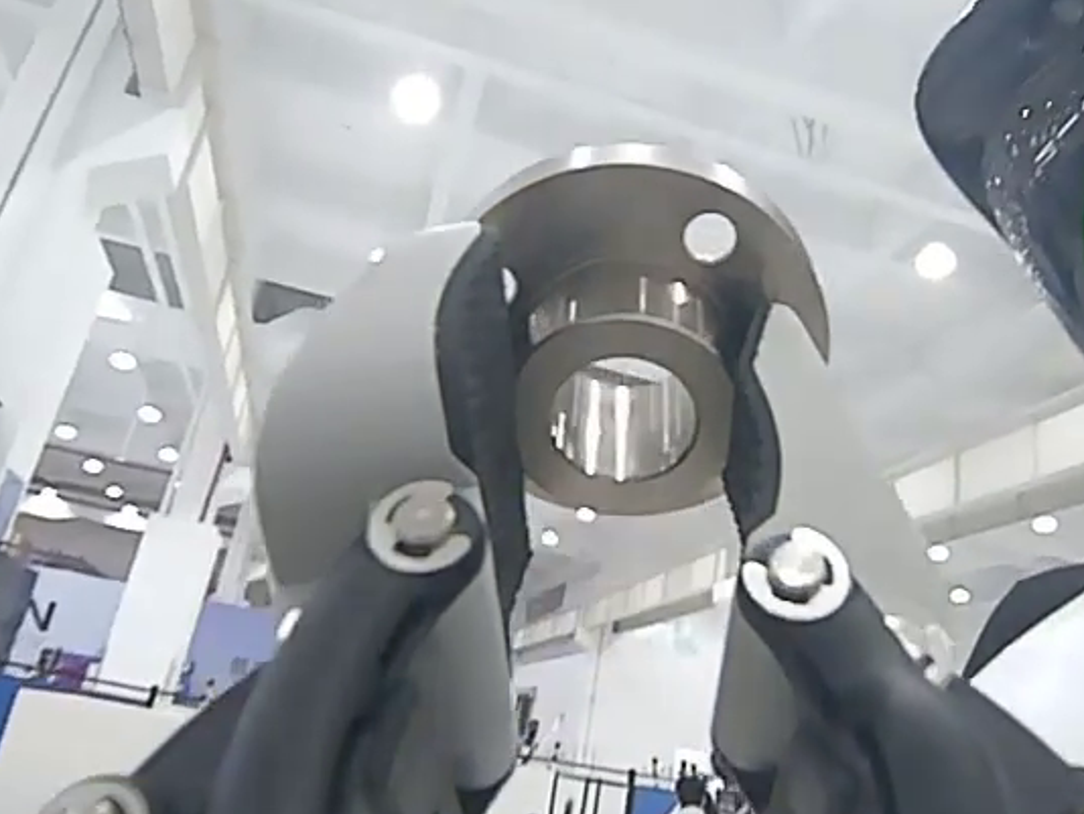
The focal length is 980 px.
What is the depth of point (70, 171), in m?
6.182
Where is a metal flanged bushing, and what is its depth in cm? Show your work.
Position in the image: (644, 256)
Endpoints: (634, 144), (694, 505)
Size in the image = sqrt((694 - 634)^2 + (505 - 144)^2) = 366 px
Real size ≈ 5.0 cm
Distance = focal length * real size / size in the image = 980 * 5.0 / 366 = 13.4 cm
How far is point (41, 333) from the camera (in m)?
6.531
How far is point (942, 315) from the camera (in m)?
7.509
